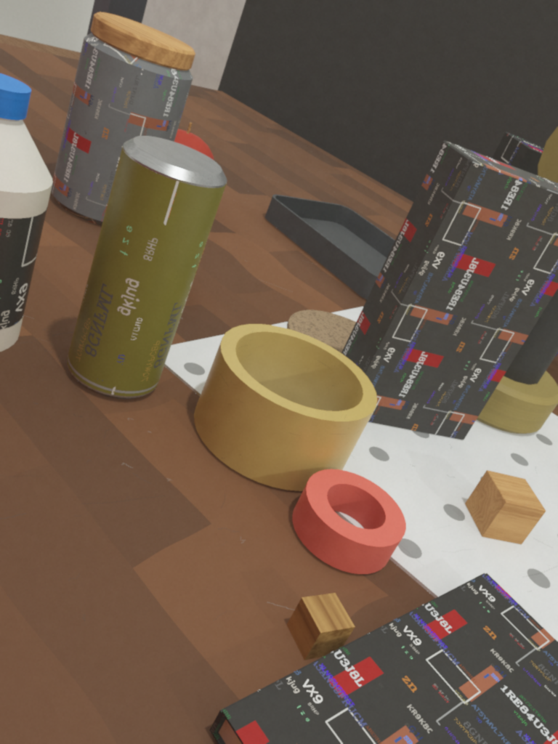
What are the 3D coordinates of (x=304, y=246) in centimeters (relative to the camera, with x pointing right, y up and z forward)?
(2.7, 12.9, 72.3)

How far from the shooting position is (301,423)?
0.351 meters

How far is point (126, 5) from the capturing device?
2.718m

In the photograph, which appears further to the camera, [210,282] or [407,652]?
[210,282]

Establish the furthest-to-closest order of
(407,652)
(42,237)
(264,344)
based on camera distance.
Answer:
1. (42,237)
2. (264,344)
3. (407,652)

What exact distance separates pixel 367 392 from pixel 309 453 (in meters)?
0.056

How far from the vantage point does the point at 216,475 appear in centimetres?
36.5

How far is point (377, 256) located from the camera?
31.12 inches

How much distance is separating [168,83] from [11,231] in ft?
0.818

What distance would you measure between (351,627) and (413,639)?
0.031 m

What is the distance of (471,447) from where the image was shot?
49.2cm

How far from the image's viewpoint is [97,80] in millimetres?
530

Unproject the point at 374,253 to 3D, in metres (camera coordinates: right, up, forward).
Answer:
(0.109, 0.135, 0.798)

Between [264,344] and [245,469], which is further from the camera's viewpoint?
[264,344]

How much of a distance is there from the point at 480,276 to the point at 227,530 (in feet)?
0.710

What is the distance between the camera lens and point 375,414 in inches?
18.29

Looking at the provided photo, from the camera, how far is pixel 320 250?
0.706 meters
